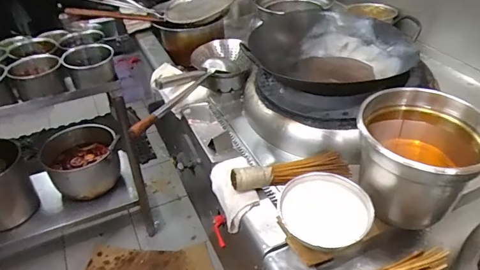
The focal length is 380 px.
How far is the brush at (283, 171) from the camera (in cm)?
84.9
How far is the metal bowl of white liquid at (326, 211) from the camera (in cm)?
70.4
